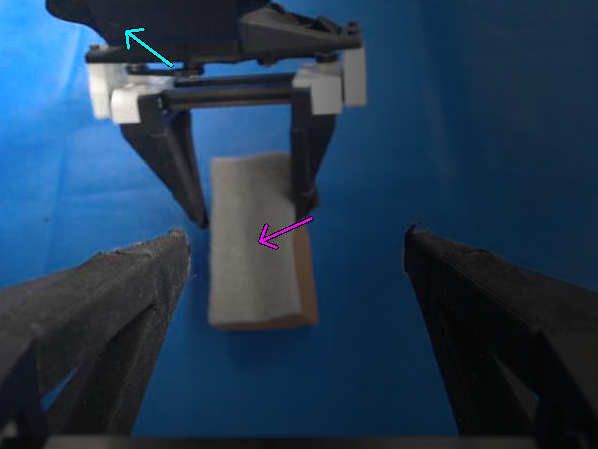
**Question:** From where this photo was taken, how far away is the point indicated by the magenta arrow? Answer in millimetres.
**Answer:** 342

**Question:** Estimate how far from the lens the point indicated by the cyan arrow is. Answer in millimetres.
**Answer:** 247

